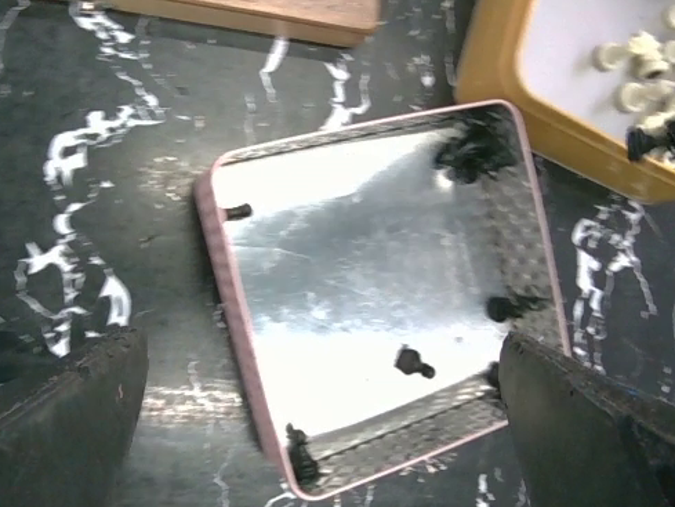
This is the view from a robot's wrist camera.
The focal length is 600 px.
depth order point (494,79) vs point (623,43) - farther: point (623,43)
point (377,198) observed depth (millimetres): 344
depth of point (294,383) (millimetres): 326
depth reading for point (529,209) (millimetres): 335
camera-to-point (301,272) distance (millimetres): 328
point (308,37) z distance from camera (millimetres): 329
